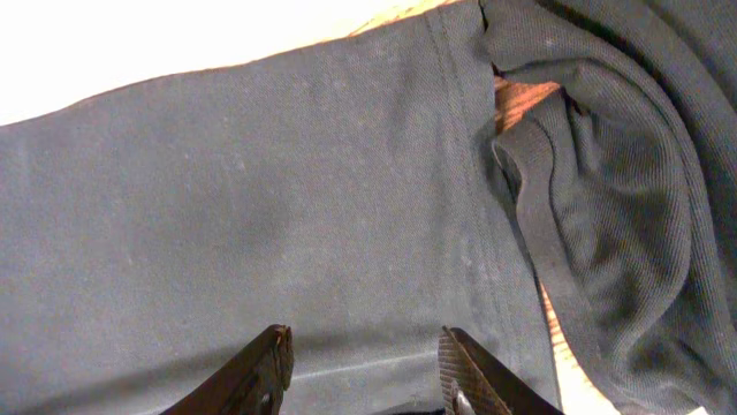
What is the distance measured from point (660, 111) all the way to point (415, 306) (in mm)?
121

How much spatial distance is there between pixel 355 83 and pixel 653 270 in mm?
137

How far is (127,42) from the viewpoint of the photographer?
0.577 ft

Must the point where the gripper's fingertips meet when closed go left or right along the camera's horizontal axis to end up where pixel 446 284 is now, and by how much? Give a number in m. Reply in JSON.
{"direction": "right", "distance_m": 0.038}

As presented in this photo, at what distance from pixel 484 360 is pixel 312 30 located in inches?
5.73

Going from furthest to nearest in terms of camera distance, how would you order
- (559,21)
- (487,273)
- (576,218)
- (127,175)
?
(127,175), (487,273), (576,218), (559,21)

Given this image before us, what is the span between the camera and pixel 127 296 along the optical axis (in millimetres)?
205

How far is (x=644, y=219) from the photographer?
5.33 inches

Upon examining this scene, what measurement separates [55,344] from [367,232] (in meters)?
0.20

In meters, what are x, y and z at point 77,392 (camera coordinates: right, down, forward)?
(-0.174, 0.113, 0.225)

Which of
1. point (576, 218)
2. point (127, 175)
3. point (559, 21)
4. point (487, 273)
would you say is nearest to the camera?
point (559, 21)

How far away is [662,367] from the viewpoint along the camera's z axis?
14.2 cm

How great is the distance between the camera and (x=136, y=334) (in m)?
0.21

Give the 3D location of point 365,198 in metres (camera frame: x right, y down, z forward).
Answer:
(0.000, -0.003, 0.171)

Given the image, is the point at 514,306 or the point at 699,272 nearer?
the point at 699,272

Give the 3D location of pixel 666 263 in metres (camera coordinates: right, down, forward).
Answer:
(0.109, 0.021, 0.134)

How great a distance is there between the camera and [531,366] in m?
0.17

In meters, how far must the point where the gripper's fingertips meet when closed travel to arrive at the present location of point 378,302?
0.09

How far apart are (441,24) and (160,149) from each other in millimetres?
143

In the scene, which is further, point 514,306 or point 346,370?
point 346,370

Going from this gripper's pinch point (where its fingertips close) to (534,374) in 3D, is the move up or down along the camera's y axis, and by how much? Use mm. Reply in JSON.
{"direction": "down", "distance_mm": 44}

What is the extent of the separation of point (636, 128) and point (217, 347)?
0.21m

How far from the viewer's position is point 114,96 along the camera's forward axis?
18.2 centimetres

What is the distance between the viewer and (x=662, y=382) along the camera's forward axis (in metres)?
0.14

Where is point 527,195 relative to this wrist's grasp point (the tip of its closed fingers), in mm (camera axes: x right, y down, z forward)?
(62, -39, 46)

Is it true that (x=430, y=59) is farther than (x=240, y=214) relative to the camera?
No

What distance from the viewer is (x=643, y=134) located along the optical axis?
0.12m
